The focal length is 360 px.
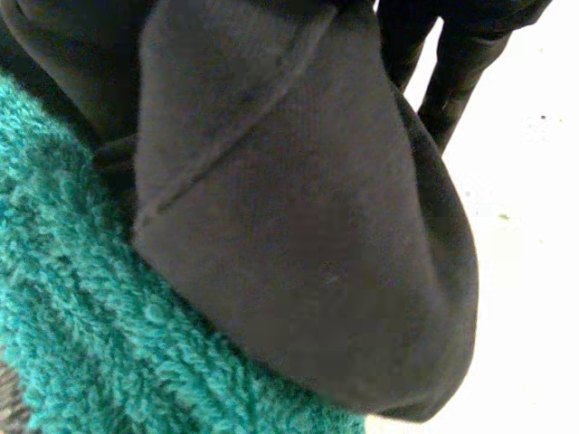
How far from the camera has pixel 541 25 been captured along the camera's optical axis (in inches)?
19.01

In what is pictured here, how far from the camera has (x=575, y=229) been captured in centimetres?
44.3

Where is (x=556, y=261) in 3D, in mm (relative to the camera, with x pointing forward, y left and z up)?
(444, -340, -60)

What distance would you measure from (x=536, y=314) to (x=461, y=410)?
6.08 inches

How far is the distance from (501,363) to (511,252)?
14.0cm

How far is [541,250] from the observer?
44.9 centimetres

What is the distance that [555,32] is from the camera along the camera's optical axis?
1.572ft

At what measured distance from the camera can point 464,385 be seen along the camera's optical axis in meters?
0.449

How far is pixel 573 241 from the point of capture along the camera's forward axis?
0.442 meters

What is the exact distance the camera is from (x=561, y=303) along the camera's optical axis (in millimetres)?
437

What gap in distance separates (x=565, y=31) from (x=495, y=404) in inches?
19.65

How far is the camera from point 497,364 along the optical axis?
1.460 ft

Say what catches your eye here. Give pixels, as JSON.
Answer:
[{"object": "dark navy folded garment", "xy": [298, 226]}]

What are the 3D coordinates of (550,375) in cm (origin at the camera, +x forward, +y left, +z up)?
(43.1, -32.2, -19.7)

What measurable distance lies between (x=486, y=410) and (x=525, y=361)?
0.079m
